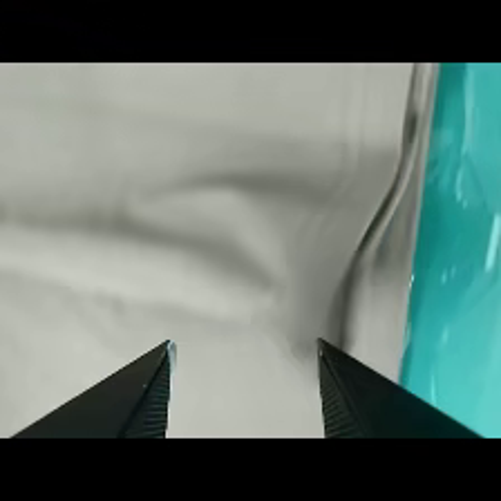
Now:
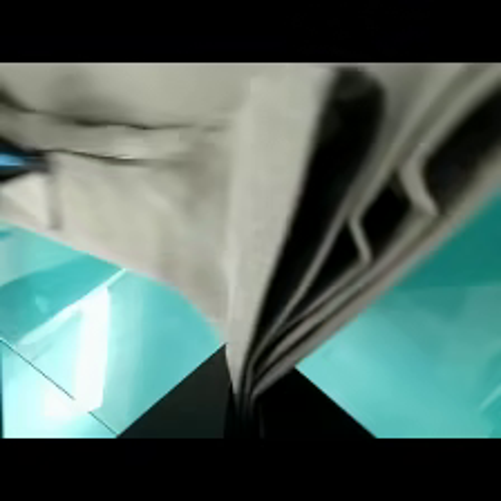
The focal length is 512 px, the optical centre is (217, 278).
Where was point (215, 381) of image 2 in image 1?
on the gripper
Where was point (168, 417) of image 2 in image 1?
on the gripper
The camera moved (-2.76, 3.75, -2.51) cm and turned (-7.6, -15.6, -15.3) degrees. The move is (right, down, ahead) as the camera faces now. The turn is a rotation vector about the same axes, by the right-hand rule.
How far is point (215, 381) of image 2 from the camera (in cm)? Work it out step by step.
In image 1: it moves with the camera, so can't triangulate
Estimated depth: about 13.3 cm
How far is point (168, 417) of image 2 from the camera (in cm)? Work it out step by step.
In image 1: it moves with the camera, so can't triangulate
Estimated depth: about 11.4 cm
